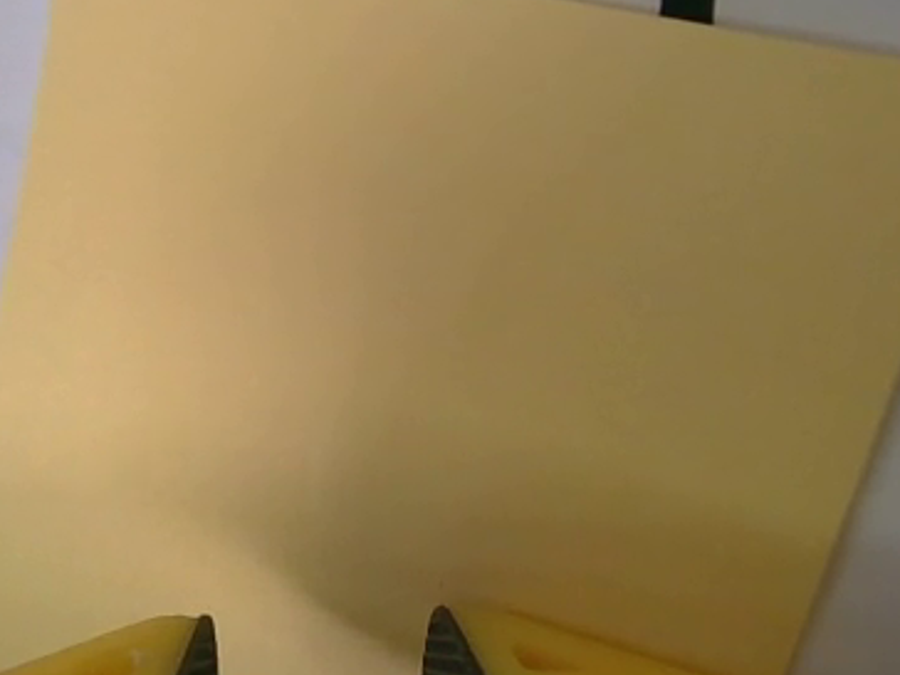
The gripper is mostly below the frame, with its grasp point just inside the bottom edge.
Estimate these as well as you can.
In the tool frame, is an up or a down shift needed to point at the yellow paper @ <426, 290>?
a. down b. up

b

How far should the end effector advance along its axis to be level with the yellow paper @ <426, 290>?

1.3 centimeters

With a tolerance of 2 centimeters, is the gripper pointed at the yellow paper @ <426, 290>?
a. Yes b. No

b

